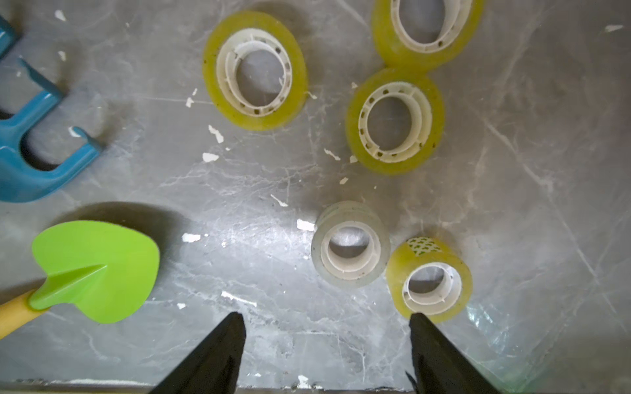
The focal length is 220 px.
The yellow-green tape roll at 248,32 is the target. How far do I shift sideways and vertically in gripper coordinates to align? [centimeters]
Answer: It's 3.5 cm left and 10.6 cm up in the gripper's frame.
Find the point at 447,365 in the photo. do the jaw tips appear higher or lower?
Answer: In the photo, the jaw tips appear higher than the point at 447,365.
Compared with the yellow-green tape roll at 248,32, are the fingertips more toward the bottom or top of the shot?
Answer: The fingertips are closer to the bottom edge than the yellow-green tape roll at 248,32.
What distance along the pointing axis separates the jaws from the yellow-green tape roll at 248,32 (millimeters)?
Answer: Around 61 mm to go.
